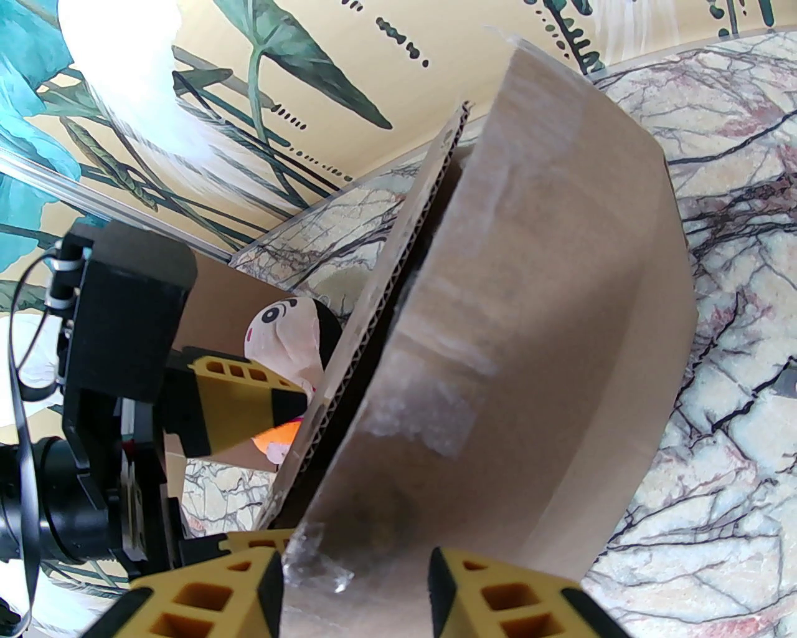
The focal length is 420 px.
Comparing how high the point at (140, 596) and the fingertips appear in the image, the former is lower.
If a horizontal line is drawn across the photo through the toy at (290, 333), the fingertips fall below it.
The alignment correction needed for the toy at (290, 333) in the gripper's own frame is 69 mm to the left and 112 mm down.
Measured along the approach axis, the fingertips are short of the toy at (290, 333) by 302 mm.
